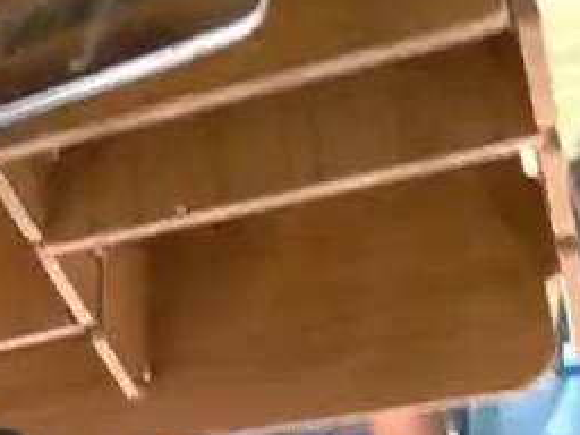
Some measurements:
Query: distance from camera to pixel (254, 420) (centimeters)?
Result: 23.6 cm
Query: Looking at this photo, what's the depth of pixel (23, 393) (centimeters)?
Result: 25.8 cm
Query: What's the straight distance from pixel (211, 112) over to pixel (23, 393) (centimeters)?
Result: 10.3 cm
